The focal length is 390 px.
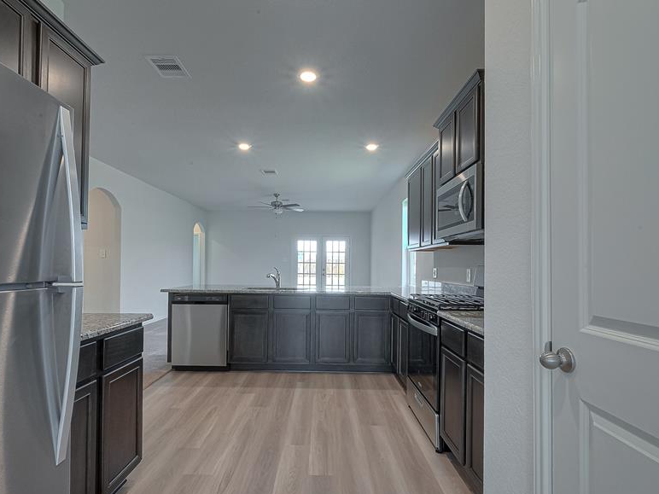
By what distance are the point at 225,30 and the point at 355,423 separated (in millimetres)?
2863

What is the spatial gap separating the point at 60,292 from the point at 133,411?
115cm

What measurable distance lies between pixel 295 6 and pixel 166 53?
109 centimetres

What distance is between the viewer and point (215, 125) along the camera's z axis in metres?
4.27

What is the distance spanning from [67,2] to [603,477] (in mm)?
3239

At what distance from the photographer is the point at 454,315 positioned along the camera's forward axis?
2196 mm

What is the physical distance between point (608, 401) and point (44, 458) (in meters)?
1.45

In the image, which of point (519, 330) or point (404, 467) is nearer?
point (519, 330)

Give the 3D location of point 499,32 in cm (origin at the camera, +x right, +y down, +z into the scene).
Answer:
(61, -76, 146)

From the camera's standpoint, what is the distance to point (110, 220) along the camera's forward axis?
6235 millimetres

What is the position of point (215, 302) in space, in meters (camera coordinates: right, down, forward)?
(-1.26, 0.62, 4.25)

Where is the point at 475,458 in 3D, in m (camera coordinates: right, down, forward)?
(0.70, 1.02, 1.86)

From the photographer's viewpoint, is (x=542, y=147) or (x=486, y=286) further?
(x=486, y=286)

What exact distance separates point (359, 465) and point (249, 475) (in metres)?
0.64

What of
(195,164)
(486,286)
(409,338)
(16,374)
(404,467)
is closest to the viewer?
(16,374)

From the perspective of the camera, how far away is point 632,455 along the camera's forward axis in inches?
32.3

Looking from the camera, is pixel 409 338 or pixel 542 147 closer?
pixel 542 147

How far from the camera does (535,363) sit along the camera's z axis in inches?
44.9

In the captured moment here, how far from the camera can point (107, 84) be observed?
3293 millimetres

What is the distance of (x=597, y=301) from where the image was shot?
929 millimetres

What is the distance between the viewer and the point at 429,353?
2.60m

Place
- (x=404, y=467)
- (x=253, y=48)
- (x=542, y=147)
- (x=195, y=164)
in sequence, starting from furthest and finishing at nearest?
(x=195, y=164), (x=253, y=48), (x=404, y=467), (x=542, y=147)

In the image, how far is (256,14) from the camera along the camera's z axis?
242 centimetres
